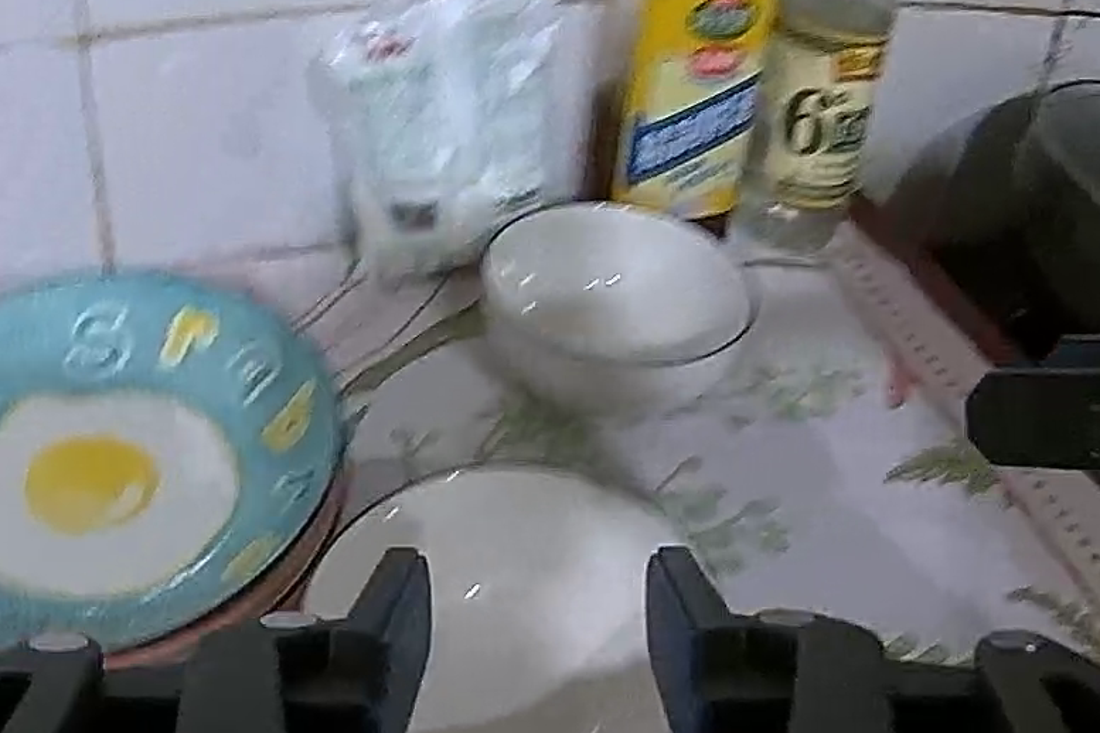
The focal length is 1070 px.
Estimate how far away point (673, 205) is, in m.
0.542
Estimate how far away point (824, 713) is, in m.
0.084
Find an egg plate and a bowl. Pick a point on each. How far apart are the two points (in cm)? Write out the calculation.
Egg plate: at (94, 457), depth ≈ 39.1 cm
Bowl: at (613, 312), depth ≈ 50.1 cm
Difference in the image plane ≈ 21.9 cm
Depth difference = 50.1 − 39.1 = 11.0 cm
Straight-line distance = √(difference in the image plane² + depth difference²) = √(21.9² + 11.0²) = 24.5 cm
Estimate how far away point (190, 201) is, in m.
0.520
